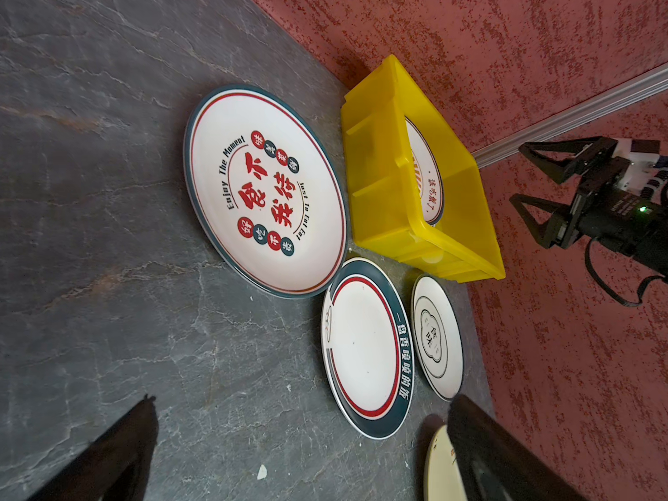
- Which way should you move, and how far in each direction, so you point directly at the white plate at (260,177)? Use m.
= 0.039 left and 0.011 up
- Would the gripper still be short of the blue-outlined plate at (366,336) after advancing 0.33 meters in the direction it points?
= No
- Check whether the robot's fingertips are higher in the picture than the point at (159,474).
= Yes
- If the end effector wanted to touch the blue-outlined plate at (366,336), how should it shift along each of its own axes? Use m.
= 0.078 right, 0.164 down and 0.209 forward
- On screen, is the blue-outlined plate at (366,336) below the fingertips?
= No
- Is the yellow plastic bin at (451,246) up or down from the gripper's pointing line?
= down
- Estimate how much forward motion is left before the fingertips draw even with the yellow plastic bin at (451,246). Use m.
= 0.277
